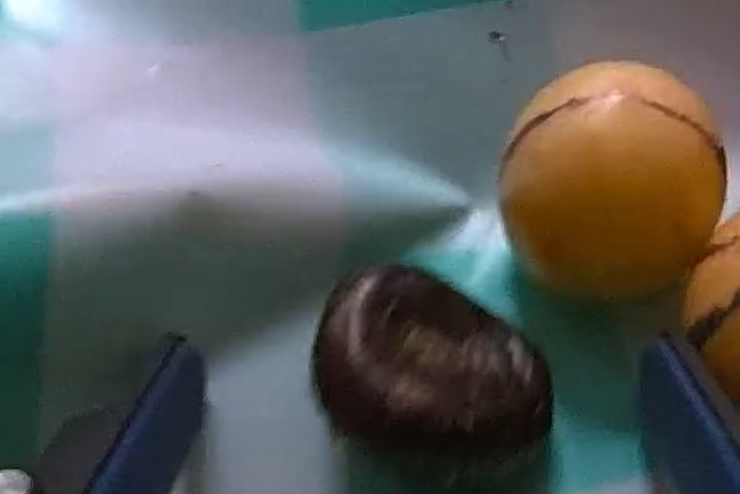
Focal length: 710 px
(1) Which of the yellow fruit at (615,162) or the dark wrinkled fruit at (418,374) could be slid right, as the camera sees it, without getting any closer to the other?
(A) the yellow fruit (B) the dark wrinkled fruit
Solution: A
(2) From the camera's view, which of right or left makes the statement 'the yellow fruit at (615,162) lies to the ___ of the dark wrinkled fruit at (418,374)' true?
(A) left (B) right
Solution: B
